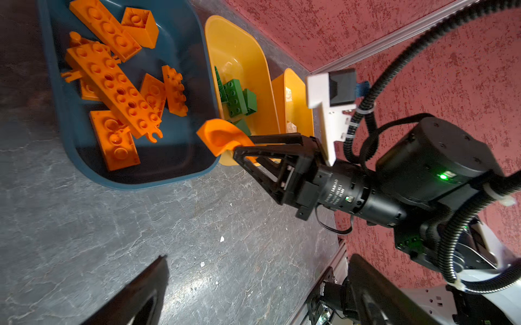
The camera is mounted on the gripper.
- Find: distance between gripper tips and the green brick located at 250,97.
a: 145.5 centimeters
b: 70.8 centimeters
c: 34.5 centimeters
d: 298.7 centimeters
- c
